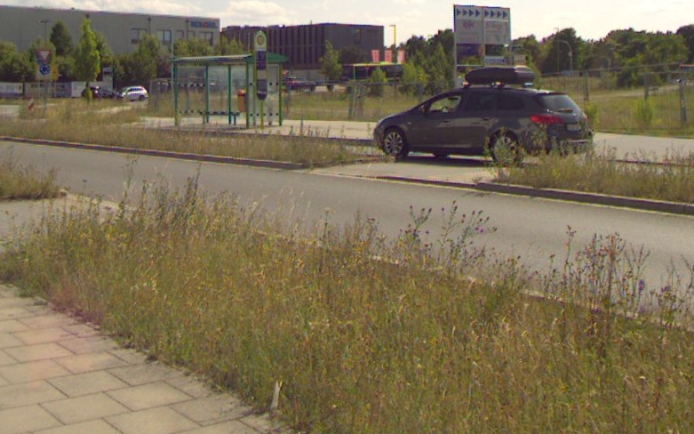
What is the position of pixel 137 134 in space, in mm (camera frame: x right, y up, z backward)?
(-5054, 1882, -20616)

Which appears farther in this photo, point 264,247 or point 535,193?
point 535,193

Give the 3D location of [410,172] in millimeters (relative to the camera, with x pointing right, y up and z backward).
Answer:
(947, 688, -14002)

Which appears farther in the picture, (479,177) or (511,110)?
(511,110)

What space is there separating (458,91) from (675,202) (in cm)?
881

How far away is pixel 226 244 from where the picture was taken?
775 cm

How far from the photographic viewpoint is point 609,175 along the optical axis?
479 inches

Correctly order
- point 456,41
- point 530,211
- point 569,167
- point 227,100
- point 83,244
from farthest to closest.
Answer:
point 227,100 > point 456,41 > point 569,167 > point 530,211 > point 83,244

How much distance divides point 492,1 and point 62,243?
1823 cm

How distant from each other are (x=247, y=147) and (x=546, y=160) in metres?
6.98

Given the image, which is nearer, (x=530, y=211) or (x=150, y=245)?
(x=150, y=245)

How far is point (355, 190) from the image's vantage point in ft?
41.0

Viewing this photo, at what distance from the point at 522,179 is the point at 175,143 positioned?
9.29 meters

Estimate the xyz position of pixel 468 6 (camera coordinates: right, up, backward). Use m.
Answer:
(3.09, 5.18, -22.59)

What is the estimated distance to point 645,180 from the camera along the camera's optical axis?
12.2 metres

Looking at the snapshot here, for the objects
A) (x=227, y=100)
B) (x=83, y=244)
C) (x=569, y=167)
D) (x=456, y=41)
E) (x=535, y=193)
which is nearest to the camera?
(x=83, y=244)

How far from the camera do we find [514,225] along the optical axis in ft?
31.9

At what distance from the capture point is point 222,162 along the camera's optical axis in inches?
644

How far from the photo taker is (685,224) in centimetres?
974

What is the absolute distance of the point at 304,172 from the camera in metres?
14.8

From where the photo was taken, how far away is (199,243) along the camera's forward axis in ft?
24.9

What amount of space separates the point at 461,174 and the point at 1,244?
7589 mm

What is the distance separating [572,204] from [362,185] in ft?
9.81
